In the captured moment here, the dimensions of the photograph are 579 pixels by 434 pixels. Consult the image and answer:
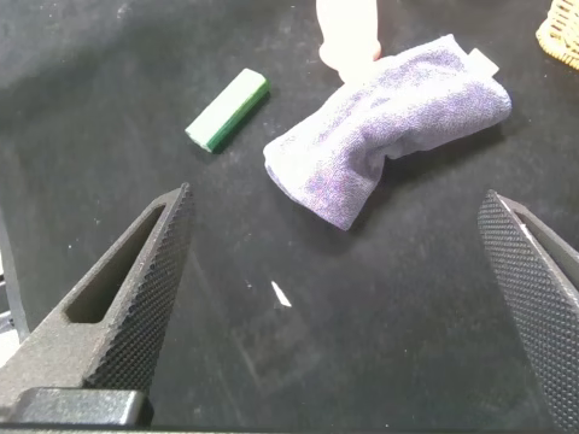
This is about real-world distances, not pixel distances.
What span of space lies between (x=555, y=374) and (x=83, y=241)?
1.175 feet

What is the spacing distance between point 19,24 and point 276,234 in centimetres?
52.1

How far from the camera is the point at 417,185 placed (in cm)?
27.9

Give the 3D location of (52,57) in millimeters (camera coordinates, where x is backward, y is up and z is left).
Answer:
(-492, 196, 290)

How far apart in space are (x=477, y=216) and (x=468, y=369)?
98 millimetres

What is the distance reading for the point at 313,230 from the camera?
0.947 ft

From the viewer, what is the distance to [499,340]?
0.724ft

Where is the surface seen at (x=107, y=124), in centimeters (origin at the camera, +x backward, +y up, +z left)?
(-40.7, 9.4, 18.4)

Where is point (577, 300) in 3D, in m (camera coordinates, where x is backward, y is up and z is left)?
(-0.077, -0.017, -0.059)

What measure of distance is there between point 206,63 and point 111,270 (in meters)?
0.359

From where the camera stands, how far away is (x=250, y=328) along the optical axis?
0.271 m

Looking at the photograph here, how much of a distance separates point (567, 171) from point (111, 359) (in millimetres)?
286

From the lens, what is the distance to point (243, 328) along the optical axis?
0.272 m

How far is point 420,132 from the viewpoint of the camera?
0.261 metres

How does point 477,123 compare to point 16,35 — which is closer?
point 477,123

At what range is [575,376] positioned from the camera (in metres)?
0.075

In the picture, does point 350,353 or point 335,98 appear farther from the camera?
point 335,98

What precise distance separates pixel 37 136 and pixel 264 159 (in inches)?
10.70

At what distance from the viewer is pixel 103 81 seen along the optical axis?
0.440m

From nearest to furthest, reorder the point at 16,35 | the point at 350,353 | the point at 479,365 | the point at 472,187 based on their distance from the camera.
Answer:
1. the point at 479,365
2. the point at 350,353
3. the point at 472,187
4. the point at 16,35

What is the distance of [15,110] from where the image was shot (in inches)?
18.29

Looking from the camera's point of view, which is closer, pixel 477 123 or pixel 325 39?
pixel 477 123

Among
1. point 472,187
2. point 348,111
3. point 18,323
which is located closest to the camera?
point 472,187
